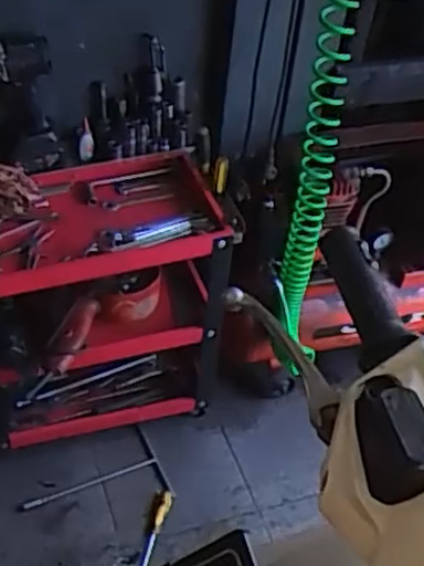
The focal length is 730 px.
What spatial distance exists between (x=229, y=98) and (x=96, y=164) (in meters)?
0.388

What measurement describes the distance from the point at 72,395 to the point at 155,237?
1.599 ft

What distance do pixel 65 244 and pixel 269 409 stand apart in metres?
0.652

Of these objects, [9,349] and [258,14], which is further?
[258,14]

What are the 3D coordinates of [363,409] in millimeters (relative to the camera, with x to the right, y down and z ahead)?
(98, 82, 480)

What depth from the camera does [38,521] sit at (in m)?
1.430

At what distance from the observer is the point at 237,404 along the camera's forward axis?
5.451 ft

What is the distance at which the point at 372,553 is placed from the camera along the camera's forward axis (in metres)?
0.456

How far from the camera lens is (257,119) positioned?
5.338 ft

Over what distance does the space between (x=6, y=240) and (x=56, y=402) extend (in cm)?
45.6

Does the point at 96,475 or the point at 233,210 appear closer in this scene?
the point at 233,210

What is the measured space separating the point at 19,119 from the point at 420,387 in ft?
3.337

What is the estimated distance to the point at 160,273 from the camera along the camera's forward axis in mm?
1429

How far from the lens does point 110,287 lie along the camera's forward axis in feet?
4.676

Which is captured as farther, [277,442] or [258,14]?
[277,442]

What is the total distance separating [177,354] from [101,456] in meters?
0.280

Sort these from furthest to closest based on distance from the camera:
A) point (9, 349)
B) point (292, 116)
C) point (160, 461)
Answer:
point (160, 461), point (292, 116), point (9, 349)

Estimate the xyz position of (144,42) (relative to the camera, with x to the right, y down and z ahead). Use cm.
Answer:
(-12.5, -43.5, 135.7)

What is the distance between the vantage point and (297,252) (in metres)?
1.475

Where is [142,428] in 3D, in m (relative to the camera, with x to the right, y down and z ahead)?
(-0.153, 0.324, 1.610)

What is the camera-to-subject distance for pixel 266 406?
1662 millimetres

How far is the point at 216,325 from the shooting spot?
1484mm

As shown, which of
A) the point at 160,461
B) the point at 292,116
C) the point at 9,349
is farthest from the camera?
the point at 160,461
